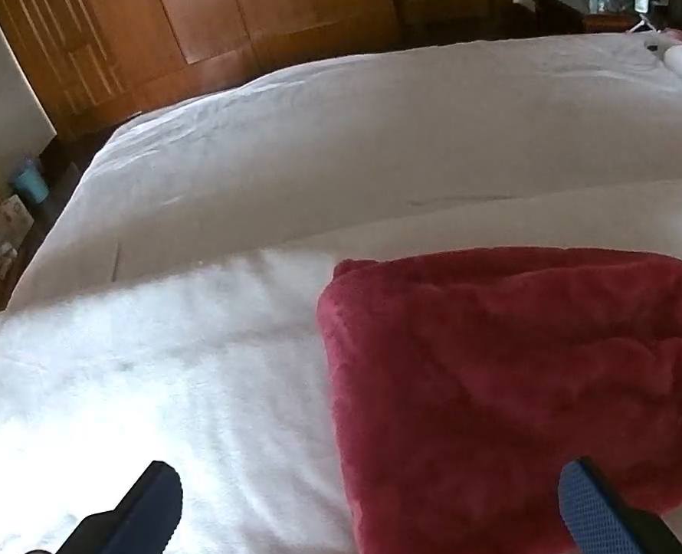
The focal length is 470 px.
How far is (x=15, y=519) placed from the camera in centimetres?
43.4

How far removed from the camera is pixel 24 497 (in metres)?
0.45

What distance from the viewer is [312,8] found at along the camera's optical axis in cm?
229.7

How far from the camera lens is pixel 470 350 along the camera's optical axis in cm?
33.7

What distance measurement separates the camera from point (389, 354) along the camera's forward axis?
34.7 centimetres

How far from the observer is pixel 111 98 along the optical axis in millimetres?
2952

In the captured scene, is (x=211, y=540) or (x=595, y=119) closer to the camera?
(x=211, y=540)

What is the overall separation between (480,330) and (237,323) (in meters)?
0.28

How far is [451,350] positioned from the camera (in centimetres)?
34.0

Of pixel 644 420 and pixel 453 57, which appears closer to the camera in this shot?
pixel 644 420

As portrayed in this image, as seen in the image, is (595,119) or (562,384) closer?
(562,384)

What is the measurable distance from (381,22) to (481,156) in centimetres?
189.5

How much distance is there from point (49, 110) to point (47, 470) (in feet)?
11.41

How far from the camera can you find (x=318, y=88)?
1.27 m

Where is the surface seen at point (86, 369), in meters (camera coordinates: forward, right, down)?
(0.528, -0.323, 0.107)

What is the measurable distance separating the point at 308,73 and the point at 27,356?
1132mm

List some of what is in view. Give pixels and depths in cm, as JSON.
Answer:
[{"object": "white duvet", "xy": [193, 375], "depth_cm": 49.0}]

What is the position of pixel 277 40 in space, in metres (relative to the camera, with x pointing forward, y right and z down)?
(2.432, -0.369, -1.345)
